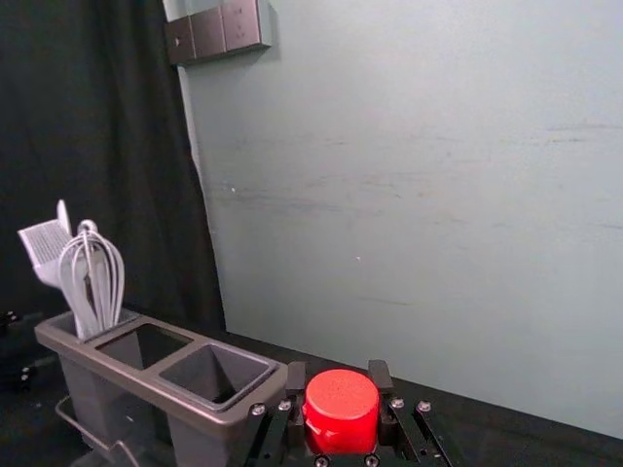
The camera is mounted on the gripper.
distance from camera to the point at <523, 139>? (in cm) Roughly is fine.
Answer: 60 cm, roughly.
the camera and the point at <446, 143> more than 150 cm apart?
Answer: no
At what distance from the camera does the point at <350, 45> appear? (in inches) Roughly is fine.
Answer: I'd estimate 27 in.
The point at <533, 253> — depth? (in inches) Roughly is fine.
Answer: I'd estimate 25 in.
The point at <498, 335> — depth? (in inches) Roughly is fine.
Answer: 28 in from the camera.
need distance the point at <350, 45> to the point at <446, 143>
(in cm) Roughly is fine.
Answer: Somewhere around 25 cm.
